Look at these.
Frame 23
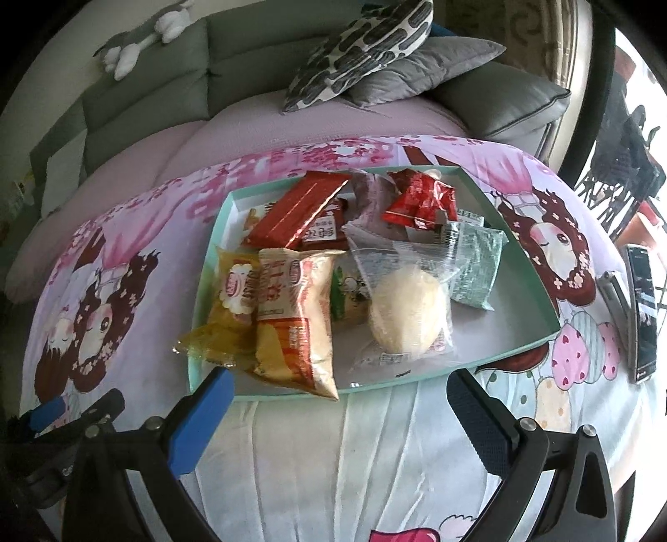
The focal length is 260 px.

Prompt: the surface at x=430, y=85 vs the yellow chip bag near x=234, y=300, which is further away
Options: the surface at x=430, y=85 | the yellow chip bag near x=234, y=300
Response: the surface at x=430, y=85

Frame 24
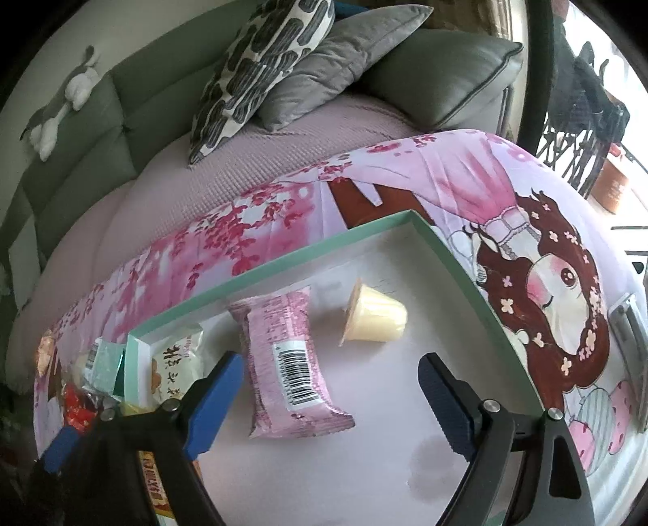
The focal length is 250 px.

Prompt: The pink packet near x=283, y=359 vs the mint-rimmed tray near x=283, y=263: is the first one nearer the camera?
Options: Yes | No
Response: Yes

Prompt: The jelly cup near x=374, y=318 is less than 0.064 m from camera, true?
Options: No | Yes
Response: No

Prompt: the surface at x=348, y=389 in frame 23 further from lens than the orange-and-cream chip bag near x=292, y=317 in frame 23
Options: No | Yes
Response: Yes

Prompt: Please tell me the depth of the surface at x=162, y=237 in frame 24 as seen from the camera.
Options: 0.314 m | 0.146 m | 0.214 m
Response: 0.314 m

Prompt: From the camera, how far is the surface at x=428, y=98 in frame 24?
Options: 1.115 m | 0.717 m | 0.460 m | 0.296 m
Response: 0.296 m

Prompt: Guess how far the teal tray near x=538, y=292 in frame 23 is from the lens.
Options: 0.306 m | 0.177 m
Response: 0.177 m

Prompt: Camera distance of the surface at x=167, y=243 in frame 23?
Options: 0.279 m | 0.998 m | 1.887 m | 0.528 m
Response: 0.279 m

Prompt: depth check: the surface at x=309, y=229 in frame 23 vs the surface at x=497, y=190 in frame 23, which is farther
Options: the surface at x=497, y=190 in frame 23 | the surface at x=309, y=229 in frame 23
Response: the surface at x=497, y=190 in frame 23

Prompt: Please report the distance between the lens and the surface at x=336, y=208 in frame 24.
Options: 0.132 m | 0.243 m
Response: 0.243 m

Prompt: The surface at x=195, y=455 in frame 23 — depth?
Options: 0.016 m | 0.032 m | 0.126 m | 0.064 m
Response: 0.064 m

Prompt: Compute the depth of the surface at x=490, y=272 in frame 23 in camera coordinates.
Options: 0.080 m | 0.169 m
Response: 0.169 m

